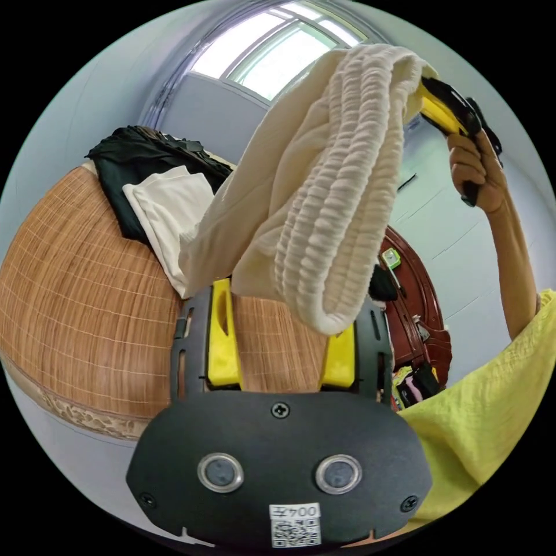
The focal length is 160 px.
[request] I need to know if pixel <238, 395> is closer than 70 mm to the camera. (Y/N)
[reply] Y
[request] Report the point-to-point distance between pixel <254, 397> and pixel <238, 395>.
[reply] about 6 mm
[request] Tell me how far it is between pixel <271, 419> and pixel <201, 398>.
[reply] about 27 mm
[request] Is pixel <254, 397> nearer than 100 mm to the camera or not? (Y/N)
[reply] Y
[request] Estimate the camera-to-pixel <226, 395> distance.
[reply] about 49 mm
